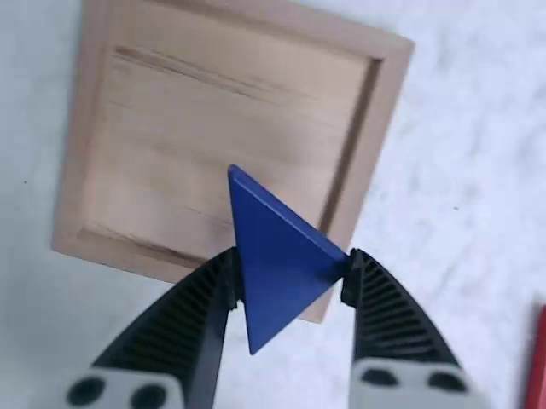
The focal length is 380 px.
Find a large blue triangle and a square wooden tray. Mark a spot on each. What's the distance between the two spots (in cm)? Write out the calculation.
Large blue triangle: at (291, 263), depth ≈ 12.0 cm
Square wooden tray: at (279, 89), depth ≈ 15.4 cm
Gap across the image ≈ 6.5 cm
Depth gap = 15.4 − 12.0 = 3.4 cm
Total distance = √(gap across the image² + depth gap²) = √(6.5² + 3.4²) = 7.3 cm
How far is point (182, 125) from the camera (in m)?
0.158
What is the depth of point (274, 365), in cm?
18.8
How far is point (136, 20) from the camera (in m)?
0.147
